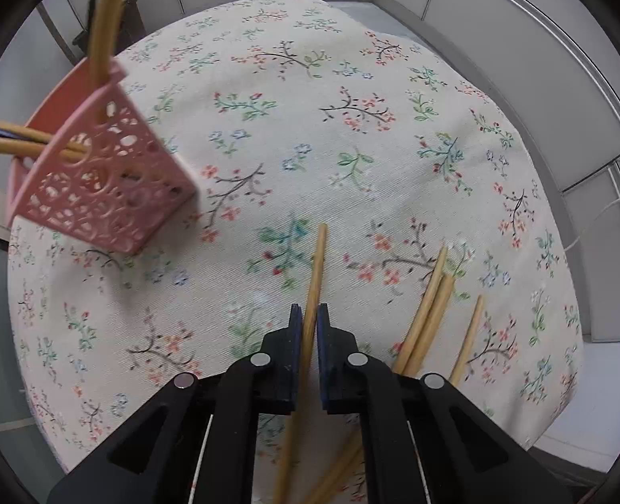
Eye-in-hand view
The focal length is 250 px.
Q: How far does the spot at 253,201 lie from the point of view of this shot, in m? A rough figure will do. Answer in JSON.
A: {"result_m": 0.14}
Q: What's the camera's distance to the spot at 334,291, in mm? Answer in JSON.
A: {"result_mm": 131}
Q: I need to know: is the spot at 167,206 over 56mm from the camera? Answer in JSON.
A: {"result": true}
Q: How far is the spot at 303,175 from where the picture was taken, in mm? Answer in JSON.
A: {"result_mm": 146}
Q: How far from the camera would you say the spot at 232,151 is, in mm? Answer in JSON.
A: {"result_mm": 150}
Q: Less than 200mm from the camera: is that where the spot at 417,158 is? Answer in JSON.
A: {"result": true}
